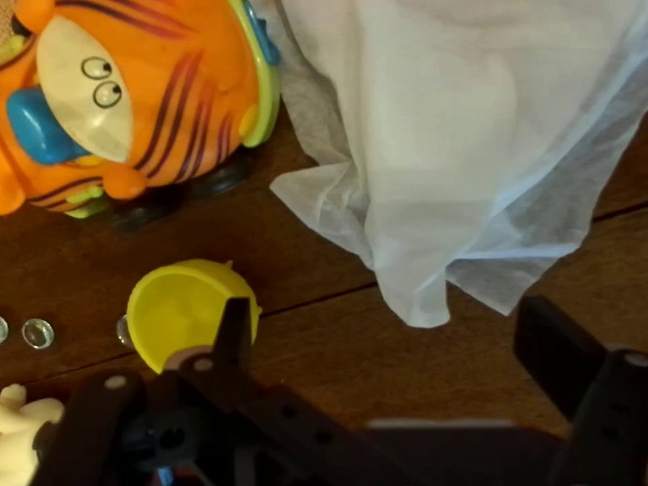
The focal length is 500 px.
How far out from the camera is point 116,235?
0.823ft

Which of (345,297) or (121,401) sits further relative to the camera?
(345,297)

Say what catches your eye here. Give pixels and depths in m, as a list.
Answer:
- orange striped plastic toy [163, 88]: 0.162 m

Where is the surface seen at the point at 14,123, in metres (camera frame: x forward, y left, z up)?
(0.174, 0.113, 0.044)

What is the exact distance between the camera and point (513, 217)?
0.191 meters

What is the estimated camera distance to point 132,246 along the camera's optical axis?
0.251m

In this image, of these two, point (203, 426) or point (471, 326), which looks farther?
point (471, 326)

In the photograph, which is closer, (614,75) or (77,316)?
(614,75)

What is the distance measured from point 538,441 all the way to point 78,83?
159 mm

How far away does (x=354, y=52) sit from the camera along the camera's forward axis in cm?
17.5

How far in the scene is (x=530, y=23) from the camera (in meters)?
0.173

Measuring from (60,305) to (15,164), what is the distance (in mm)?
118

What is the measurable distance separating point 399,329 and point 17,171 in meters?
0.174

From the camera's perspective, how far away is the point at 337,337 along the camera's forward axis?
9.48 inches

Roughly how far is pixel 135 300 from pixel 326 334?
0.092 meters

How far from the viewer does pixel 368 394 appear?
248mm

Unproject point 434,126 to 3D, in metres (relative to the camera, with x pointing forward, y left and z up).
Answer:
(0.169, -0.037, 0.039)

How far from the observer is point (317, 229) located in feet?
0.664
